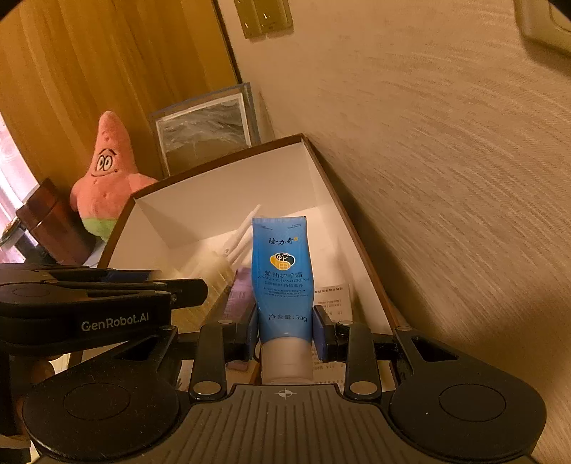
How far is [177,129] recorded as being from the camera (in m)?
0.435

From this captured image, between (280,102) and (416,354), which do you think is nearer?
(416,354)

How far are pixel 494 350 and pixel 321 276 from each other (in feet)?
0.669

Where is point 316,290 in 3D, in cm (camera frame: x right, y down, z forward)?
(3.0, 4.0, 24.7)

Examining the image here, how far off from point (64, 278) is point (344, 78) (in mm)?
247

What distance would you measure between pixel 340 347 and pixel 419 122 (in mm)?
127

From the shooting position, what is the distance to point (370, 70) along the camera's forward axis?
0.139 m

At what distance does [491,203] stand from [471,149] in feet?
0.094

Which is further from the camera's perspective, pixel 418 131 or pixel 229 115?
pixel 229 115

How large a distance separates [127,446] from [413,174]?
0.188 m

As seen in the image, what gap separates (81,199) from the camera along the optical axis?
1.281ft

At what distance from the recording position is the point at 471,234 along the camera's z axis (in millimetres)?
124

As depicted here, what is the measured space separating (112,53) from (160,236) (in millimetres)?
378

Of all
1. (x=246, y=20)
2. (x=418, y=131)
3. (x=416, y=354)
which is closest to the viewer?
(x=416, y=354)

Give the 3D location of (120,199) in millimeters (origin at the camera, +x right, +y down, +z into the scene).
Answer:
(-284, -83, 396)

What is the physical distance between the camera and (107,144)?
385 millimetres

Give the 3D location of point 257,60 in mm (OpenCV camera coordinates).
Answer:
(-40, -281, 329)

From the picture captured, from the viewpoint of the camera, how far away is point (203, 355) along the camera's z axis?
7.1 centimetres

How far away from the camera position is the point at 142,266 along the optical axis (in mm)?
311

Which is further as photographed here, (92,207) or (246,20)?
(92,207)

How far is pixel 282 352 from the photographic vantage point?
0.384 feet

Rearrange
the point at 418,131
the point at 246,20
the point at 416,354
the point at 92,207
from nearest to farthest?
the point at 416,354, the point at 418,131, the point at 246,20, the point at 92,207

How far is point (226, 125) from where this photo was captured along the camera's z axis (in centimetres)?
41.6
